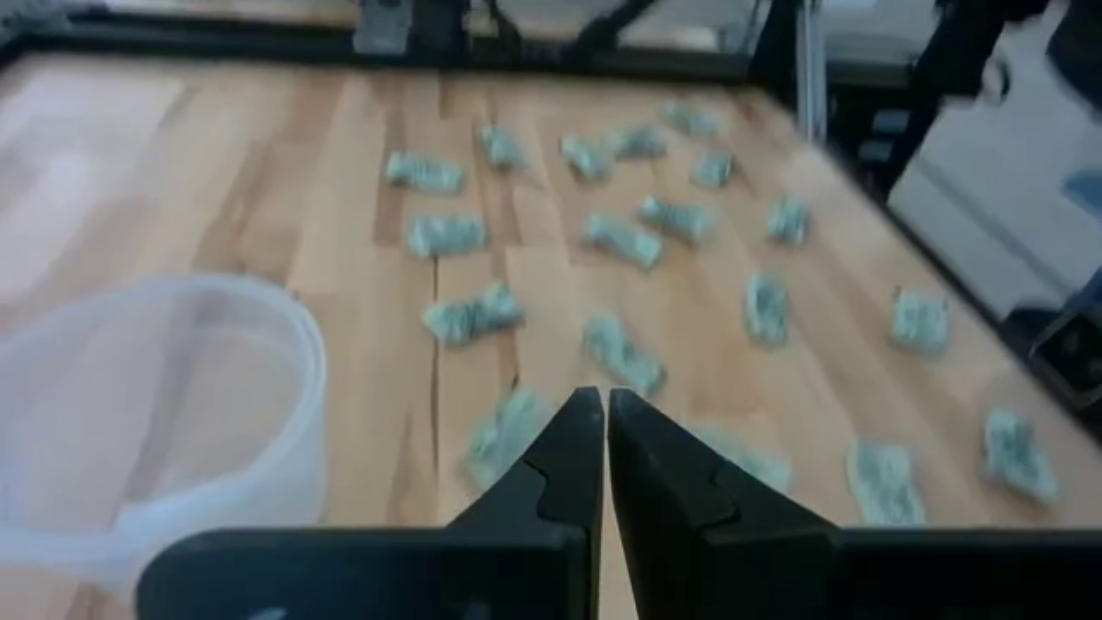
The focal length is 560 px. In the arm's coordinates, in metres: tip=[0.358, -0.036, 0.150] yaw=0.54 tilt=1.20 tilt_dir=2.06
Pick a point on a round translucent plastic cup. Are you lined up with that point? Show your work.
Round translucent plastic cup: pixel (162, 379)
Going straight down, the gripper lands: below the picture
Offset right in the picture ≈ -0.191 m
Offset up in the picture ≈ 0.116 m
Picture right, in the arm's axes = (cos(yaw), sin(yaw)) = (cos(0.54), sin(0.54)) = (0.858, 0.514)
Picture up, in the arm's axes = (-sin(yaw), cos(yaw)) = (-0.514, 0.858)
Move = offset right × picture right + offset up × picture up = -0.191 × (0.858, 0.514) + 0.116 × (-0.514, 0.858) = (-0.224, 0.001) m
Target = tip + move = (0.358, -0.036) + (-0.224, 0.001) = (0.134, -0.035) m
Length of the move = √((-0.224)² + 0.001²) = 0.224 m
Lined up (within 0.02 m)? 0.224 ≥ 0.02, so no
